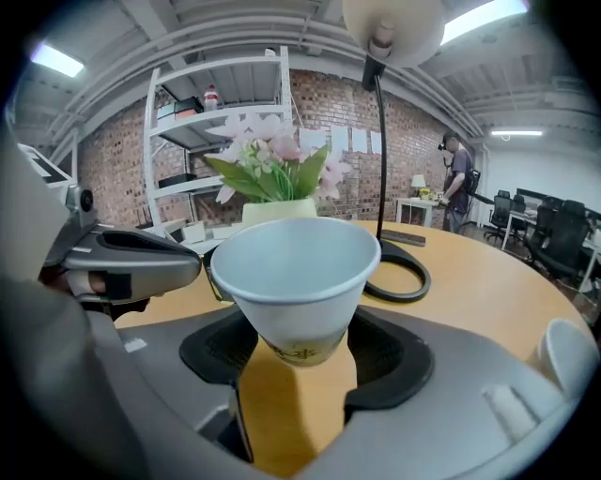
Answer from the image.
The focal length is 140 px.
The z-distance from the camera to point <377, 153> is 151 centimeters.
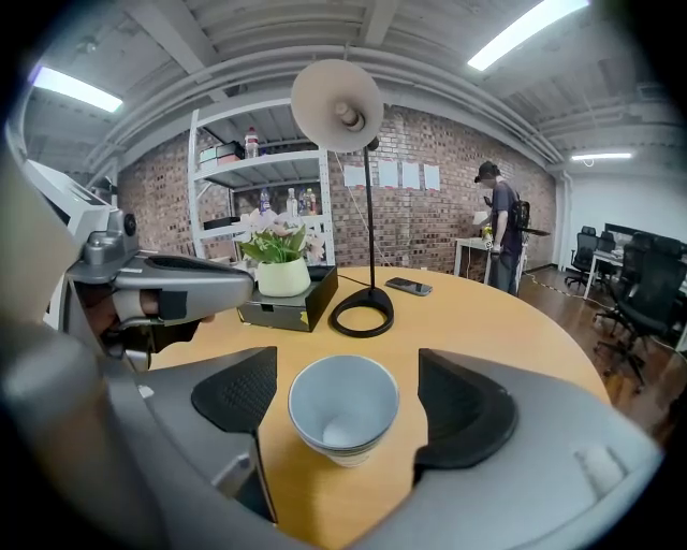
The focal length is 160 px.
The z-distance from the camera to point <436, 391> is 7 centimeters.
